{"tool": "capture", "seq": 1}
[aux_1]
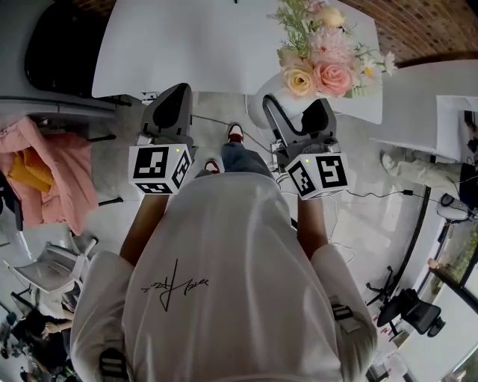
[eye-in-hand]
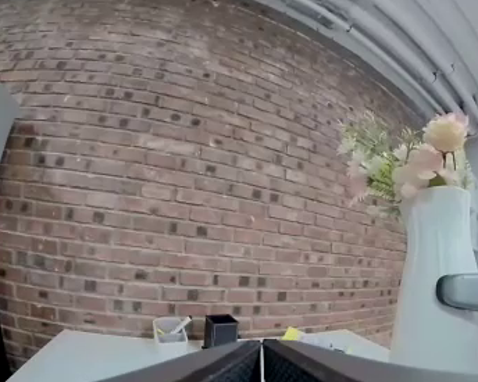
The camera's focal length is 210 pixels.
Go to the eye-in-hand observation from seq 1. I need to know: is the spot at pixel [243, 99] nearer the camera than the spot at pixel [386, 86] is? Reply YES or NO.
YES
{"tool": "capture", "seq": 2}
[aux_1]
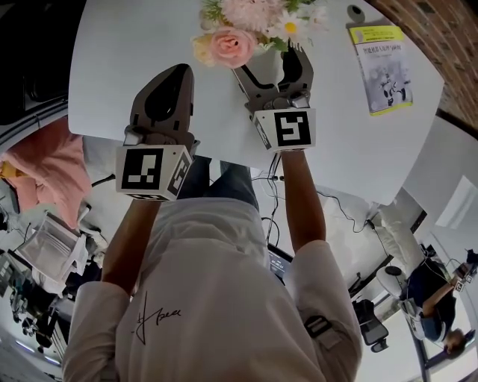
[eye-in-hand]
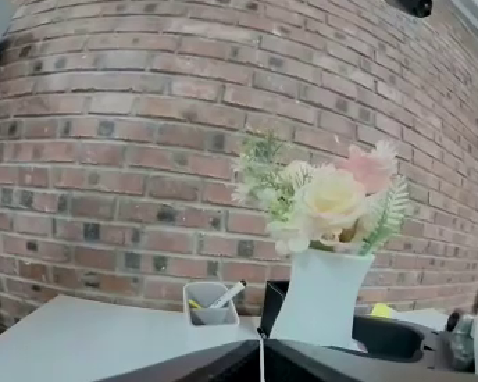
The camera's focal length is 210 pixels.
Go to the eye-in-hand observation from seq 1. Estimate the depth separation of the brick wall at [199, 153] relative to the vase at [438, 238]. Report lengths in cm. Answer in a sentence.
Depth difference is 67.3 cm.
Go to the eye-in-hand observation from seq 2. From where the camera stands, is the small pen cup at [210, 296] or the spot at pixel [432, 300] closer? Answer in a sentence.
It looks like the small pen cup at [210, 296] is nearer.
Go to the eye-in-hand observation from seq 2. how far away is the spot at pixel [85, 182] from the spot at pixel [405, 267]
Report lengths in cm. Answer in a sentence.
My estimate is 94.7 cm.
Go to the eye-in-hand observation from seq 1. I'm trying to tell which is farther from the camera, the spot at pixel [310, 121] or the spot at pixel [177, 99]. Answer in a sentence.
It would be the spot at pixel [310, 121].
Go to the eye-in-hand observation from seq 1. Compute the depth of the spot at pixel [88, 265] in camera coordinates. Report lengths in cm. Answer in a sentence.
It's 60.2 cm away.
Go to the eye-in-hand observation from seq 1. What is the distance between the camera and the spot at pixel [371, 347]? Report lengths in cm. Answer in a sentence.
It's roughly 59.6 cm from the lens.
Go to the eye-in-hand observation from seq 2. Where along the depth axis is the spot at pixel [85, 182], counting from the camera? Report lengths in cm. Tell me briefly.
43.2 cm or so.
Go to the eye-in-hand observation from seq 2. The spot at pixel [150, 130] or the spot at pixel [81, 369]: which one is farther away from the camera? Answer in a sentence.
That would be the spot at pixel [150, 130].
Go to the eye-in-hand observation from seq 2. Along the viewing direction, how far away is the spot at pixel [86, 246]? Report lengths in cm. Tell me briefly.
Estimated at 42.3 cm.
